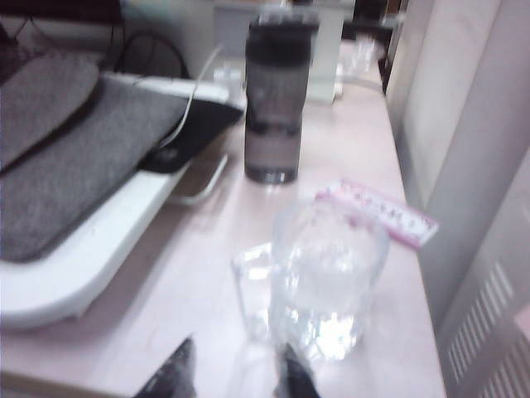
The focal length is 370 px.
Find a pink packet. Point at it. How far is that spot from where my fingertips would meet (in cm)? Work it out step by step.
Where the fingertips would meet: pixel (235, 350), depth ≈ 9.5 cm
Pink packet: pixel (385, 212), depth ≈ 42.8 cm
Ahead = object depth − fingertip depth = 42.8 − 9.5 = 33.3 cm
Right of the fingertips ≈ 13.9 cm
Down from the fingertips ≈ -2.4 cm
Distance = √(ahead² + right² + down²) = √(33.3² + 13.9² + (-2.4)²) = 36.2 cm
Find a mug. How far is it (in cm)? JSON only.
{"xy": [327, 283], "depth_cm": 23.2}
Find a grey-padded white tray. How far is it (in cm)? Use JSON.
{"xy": [67, 166], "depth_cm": 35.3}
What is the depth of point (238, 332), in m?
0.298
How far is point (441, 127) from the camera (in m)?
0.474
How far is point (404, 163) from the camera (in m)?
0.657
